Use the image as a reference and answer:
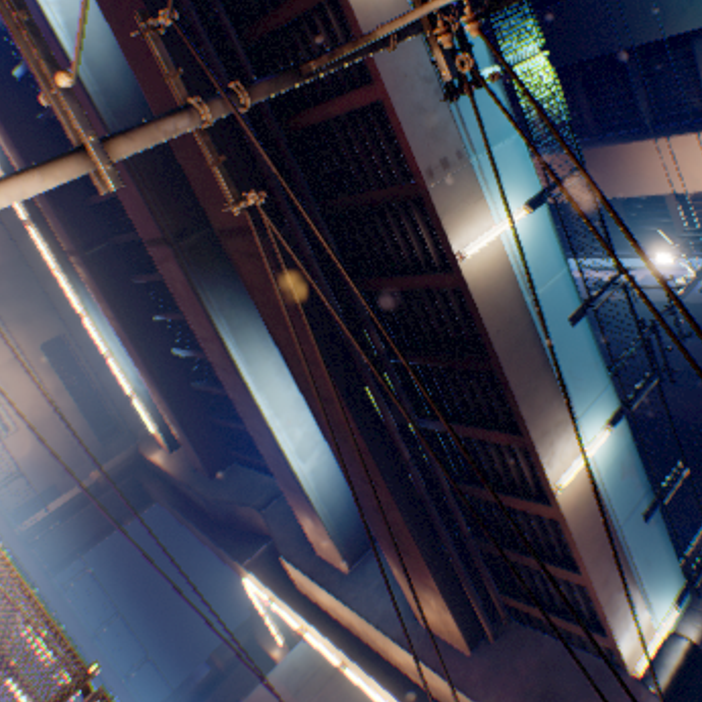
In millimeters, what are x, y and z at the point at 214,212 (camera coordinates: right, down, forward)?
(-2857, -3001, 13860)

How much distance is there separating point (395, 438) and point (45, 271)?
38.6m

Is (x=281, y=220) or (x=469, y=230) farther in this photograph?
(x=281, y=220)

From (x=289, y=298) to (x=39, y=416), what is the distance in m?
39.2

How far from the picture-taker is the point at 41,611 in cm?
582

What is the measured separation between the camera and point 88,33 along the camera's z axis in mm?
15509

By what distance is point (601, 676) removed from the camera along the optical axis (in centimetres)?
1461

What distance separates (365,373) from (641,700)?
28.2 feet

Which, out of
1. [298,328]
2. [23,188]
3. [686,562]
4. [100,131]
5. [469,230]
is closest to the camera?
[23,188]

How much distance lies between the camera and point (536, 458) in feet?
41.2

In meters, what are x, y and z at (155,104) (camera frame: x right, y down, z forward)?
(-3.96, -5.06, 13.09)

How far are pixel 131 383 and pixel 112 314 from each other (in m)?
6.54

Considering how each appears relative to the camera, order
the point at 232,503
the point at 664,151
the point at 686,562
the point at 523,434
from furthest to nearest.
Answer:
1. the point at 232,503
2. the point at 664,151
3. the point at 686,562
4. the point at 523,434

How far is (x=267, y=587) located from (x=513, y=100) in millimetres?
21505

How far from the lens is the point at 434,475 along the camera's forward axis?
15282 millimetres

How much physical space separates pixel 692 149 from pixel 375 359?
14189mm

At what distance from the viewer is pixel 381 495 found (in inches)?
613

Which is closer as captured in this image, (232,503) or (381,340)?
(381,340)

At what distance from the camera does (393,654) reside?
19.0 meters

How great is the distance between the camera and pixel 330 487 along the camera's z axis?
812 inches

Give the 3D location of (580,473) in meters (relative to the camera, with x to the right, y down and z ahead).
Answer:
(4.62, 2.36, 13.15)

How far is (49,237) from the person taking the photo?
101ft

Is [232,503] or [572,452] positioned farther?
[232,503]
